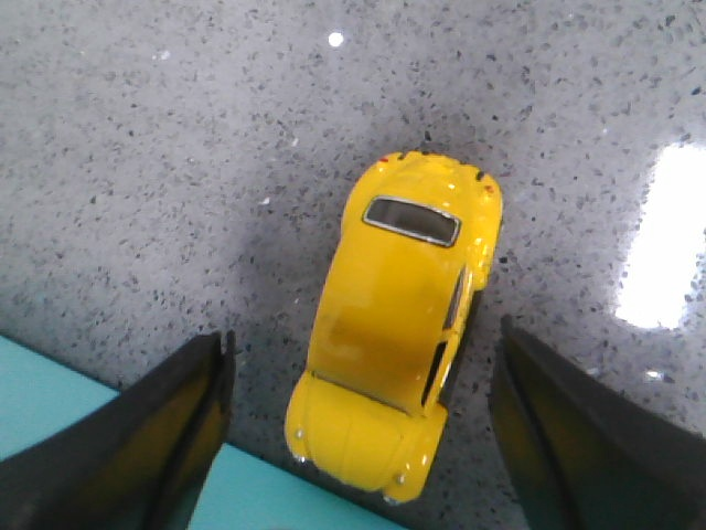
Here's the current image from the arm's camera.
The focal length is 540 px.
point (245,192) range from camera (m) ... 0.199
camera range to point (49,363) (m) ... 0.224
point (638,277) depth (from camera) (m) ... 0.159
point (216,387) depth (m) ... 0.108
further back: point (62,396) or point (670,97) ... point (62,396)
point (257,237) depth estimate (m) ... 0.198
